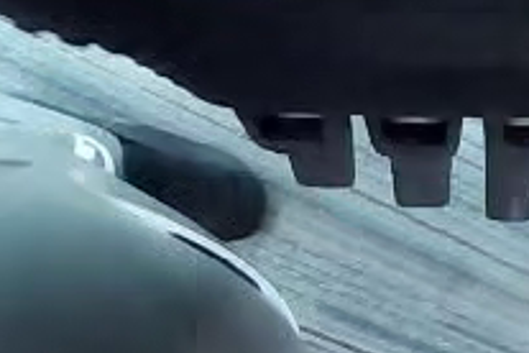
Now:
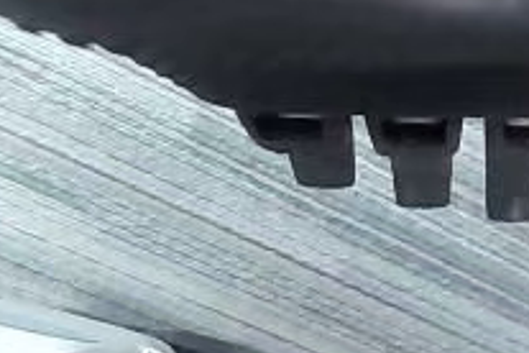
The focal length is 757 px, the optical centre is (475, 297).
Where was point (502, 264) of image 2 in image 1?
hidden
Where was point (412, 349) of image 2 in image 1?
hidden
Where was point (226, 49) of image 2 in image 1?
on the gripper
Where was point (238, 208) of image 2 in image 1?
out of view
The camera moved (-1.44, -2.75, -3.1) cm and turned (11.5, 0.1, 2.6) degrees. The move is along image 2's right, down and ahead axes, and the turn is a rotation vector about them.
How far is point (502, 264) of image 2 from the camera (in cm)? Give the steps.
In image 1: hidden, so can't triangulate
Depth ≈ 68.7 cm
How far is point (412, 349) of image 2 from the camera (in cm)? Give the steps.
In image 1: hidden, so can't triangulate
Depth ≈ 65.4 cm
